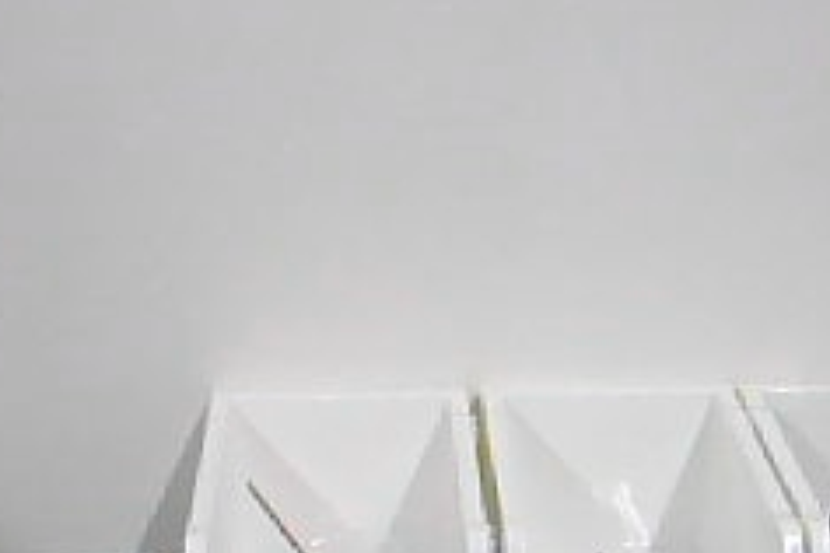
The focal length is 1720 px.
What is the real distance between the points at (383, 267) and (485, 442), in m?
0.119
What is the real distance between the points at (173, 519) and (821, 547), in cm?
40.4
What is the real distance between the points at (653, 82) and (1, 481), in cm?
45.4
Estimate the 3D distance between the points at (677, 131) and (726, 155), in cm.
3.2
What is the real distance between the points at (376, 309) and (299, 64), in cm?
15.0
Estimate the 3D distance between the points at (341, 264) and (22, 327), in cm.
19.0
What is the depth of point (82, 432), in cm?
103.8
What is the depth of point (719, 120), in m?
0.984
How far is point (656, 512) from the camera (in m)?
1.068
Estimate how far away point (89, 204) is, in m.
0.982
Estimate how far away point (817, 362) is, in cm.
104.1
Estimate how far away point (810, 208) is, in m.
1.003
